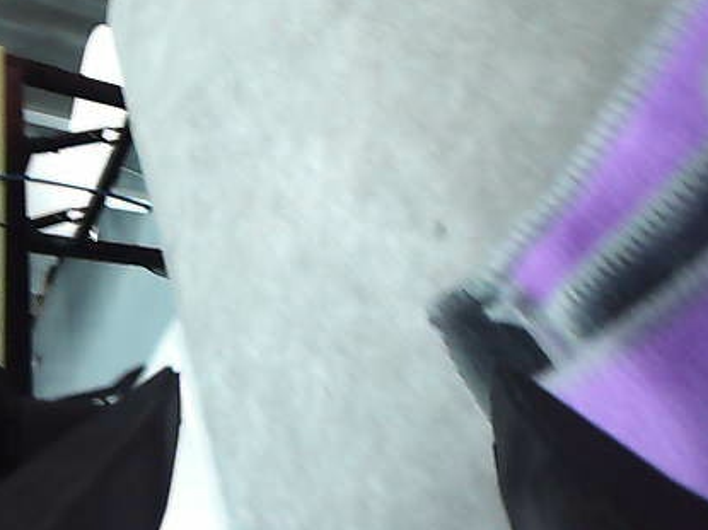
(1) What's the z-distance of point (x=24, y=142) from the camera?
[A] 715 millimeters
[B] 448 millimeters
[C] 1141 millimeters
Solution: C
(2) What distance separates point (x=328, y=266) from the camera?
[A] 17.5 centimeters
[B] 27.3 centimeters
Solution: B
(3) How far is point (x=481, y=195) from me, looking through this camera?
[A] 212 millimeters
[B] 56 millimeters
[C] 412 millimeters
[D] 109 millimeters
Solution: A
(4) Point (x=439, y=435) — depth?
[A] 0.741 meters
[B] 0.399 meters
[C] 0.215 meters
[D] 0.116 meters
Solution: C
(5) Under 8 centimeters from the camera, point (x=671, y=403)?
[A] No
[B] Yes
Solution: A
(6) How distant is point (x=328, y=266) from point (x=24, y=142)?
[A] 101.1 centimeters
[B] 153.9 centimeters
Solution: A
